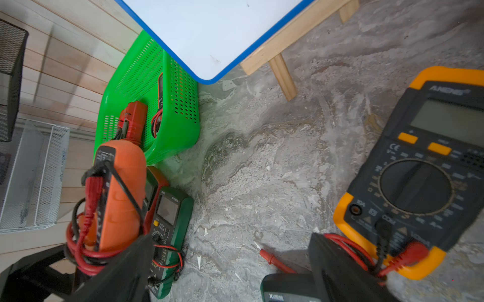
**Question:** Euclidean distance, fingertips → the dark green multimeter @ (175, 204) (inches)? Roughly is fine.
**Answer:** Approximately 10 in.

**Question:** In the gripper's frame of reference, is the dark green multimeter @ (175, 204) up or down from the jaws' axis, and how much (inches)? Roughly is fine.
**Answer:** Down: 6 in.

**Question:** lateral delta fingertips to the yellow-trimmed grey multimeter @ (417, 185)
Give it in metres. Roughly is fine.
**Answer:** Right: 0.13 m.

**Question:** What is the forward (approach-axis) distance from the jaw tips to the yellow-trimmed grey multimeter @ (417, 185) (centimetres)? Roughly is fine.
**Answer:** Approximately 4 cm.

